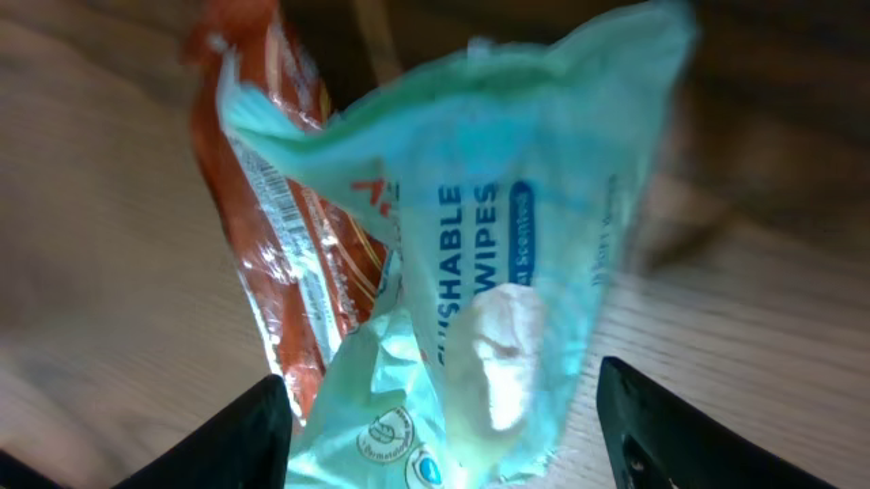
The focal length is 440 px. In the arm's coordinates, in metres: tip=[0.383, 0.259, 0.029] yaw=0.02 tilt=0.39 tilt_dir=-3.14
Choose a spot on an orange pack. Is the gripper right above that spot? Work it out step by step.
Orange pack: pixel (309, 260)
Going straight down, the gripper lands at: (434, 397)
Error right in the image: about -0.040 m
Error up in the image: about 0.020 m
Image right, in the arm's axes = (cos(yaw), sin(yaw)) = (cos(0.02), sin(0.02)) = (1.000, 0.020)
Image up, in the arm's axes = (-sin(yaw), cos(yaw)) = (-0.020, 1.000)
Move = error right * image right + error up * image up = -0.040 * (1.000, 0.020) + 0.020 * (-0.020, 1.000) = (-0.040, 0.019) m
Target = tip + move = (0.383, 0.259) + (-0.040, 0.019) = (0.343, 0.278) m
Distance to move = sqrt((-0.040)^2 + 0.019^2) = 0.044 m
Lined up (within 0.02 m)? 0.044 >= 0.02, so no
